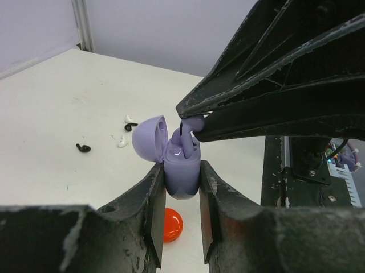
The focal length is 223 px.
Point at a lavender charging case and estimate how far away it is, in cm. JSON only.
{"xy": [179, 168], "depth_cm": 11.3}
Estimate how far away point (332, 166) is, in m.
0.45
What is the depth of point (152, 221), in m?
0.08
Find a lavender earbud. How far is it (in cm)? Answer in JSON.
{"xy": [193, 123], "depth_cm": 12.6}
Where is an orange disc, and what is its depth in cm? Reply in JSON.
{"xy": [171, 223], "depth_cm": 31.0}
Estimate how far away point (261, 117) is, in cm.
10.7
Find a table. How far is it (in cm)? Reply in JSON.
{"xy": [57, 91], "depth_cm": 57.2}
